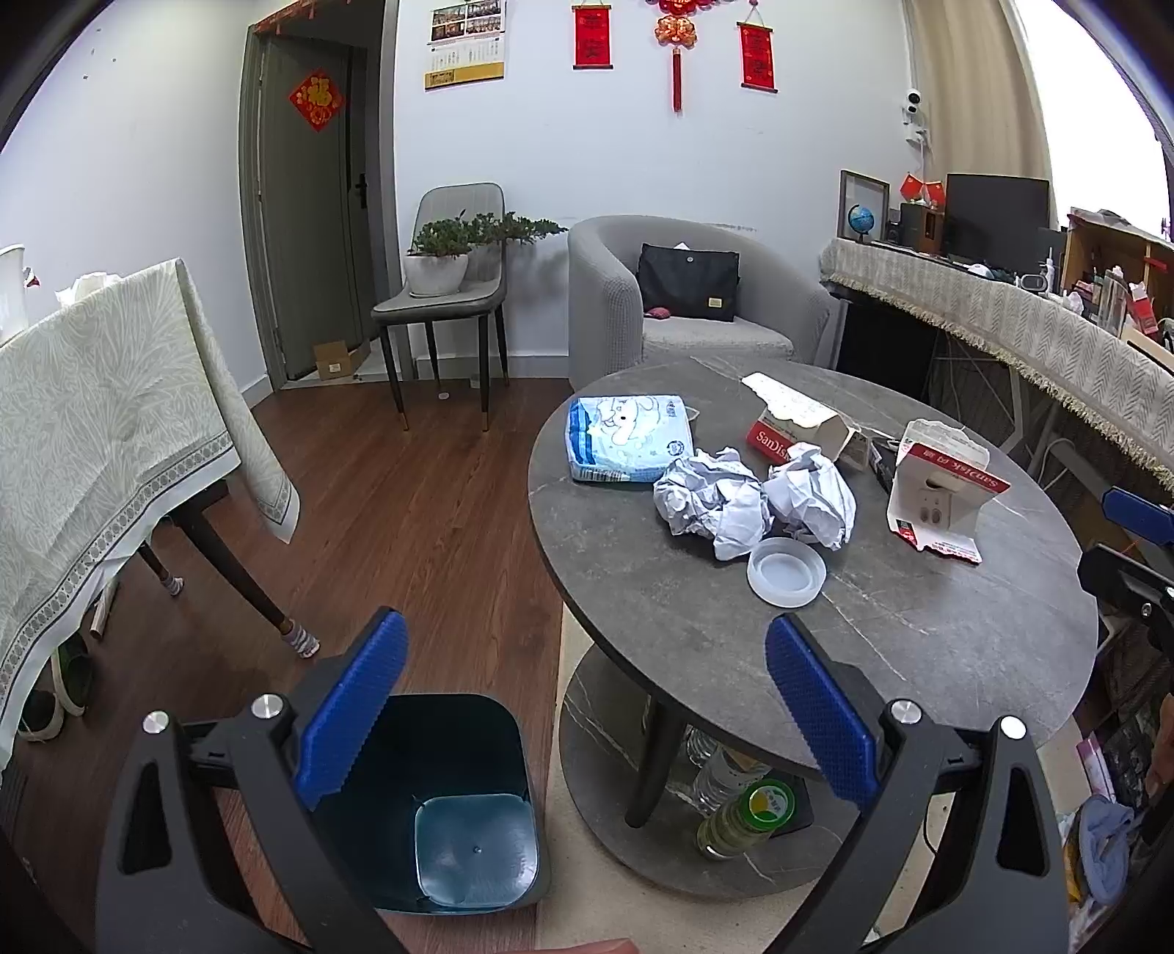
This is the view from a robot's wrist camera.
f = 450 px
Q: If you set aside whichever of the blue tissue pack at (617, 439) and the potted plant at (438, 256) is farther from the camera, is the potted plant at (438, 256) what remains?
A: No.
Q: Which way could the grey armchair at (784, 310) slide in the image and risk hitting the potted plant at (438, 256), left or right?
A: Left.
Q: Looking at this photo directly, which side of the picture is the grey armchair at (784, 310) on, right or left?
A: Right.
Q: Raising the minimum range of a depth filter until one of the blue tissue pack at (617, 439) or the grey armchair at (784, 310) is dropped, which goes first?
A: The blue tissue pack.
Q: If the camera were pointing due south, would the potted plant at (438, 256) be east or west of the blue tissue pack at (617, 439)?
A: East.
